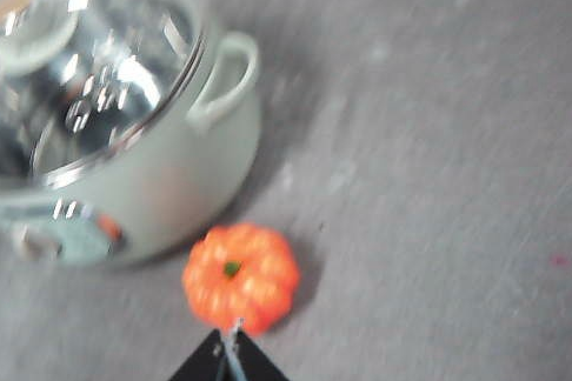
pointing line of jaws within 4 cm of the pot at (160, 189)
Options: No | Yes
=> No
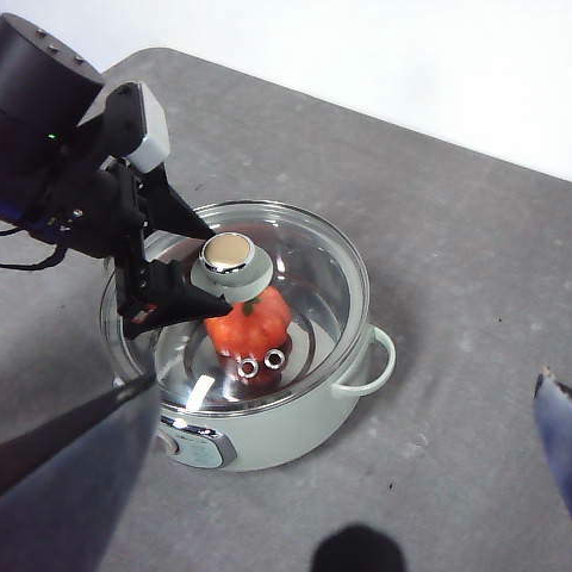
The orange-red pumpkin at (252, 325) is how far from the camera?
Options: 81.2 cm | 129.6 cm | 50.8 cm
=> 50.8 cm
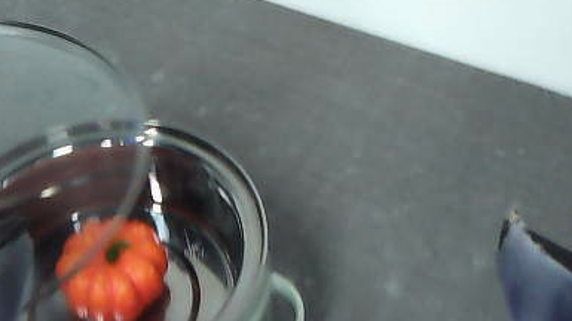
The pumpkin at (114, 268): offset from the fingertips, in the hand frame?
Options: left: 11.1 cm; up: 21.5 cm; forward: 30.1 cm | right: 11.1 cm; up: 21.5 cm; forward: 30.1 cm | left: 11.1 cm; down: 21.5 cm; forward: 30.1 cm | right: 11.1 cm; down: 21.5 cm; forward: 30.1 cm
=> left: 11.1 cm; down: 21.5 cm; forward: 30.1 cm
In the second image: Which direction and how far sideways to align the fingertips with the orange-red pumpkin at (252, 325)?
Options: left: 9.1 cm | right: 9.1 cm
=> left: 9.1 cm
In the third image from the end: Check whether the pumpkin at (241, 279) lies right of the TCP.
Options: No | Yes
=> Yes
